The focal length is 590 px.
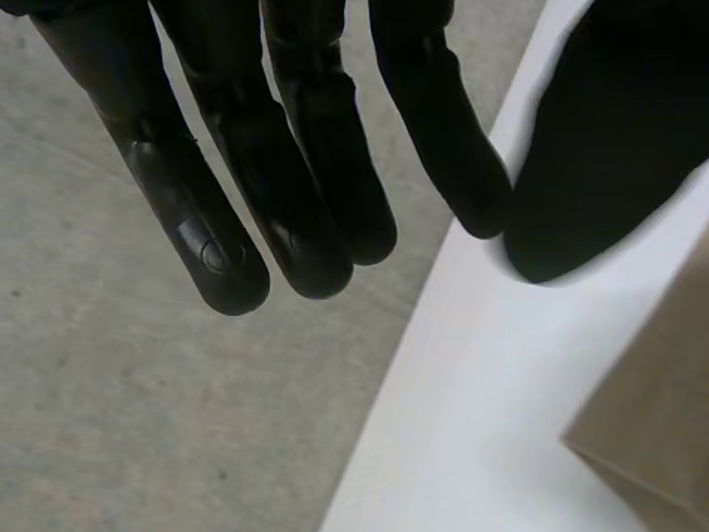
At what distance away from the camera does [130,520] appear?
0.49 m

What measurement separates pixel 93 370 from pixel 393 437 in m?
0.26

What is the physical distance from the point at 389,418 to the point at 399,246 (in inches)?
6.79

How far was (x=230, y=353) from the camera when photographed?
524 millimetres

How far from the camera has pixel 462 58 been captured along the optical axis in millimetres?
622

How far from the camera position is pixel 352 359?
547mm

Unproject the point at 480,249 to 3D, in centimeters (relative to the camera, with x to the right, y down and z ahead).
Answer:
(10.2, -1.3, 47.1)

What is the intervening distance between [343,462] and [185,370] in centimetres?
16.5

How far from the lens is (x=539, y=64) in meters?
0.56

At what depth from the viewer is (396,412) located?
1.571ft

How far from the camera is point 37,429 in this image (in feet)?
1.58

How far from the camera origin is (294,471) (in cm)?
52.1

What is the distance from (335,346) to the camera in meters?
0.55

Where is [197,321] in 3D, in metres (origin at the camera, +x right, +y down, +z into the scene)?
(-0.138, 0.049, 0.522)

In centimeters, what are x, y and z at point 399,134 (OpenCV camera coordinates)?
(4.6, -13.0, 59.2)

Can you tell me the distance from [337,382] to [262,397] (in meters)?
0.07

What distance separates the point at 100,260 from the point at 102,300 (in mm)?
34

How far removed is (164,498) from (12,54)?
39.7cm
